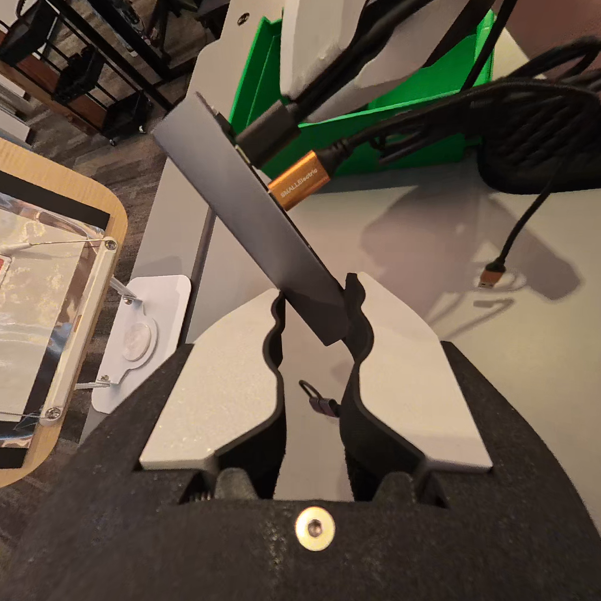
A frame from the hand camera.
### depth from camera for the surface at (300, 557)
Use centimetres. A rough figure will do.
5 centimetres.

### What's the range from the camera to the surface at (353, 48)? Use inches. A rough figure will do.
4 inches.

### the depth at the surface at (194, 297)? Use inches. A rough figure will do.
20 inches.

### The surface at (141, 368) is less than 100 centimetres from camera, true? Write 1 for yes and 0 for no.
1

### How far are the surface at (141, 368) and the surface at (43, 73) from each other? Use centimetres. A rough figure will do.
287 centimetres.

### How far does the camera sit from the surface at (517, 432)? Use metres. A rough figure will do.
0.07 metres.

